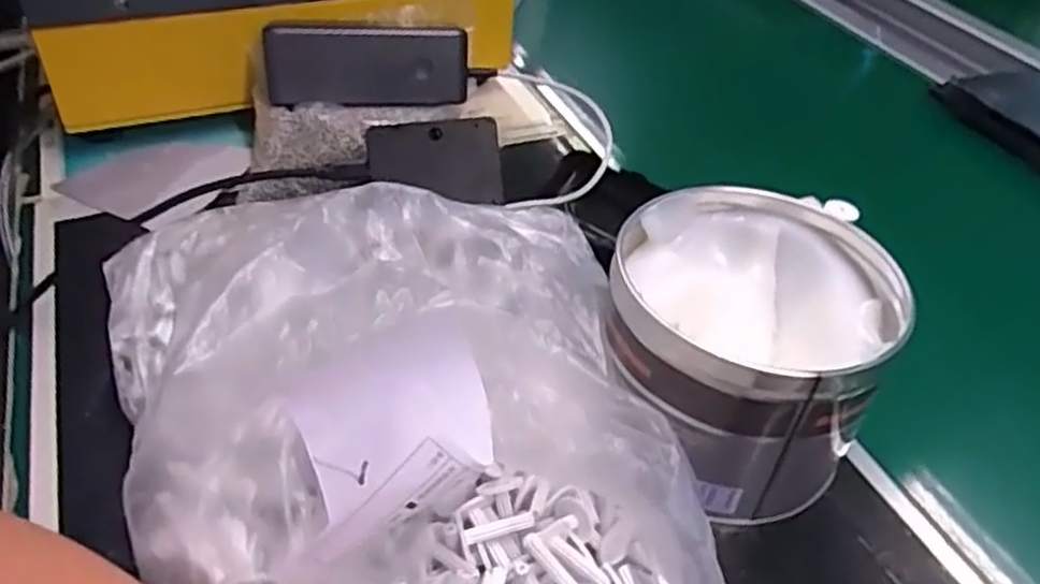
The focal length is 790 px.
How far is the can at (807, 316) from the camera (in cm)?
38.0
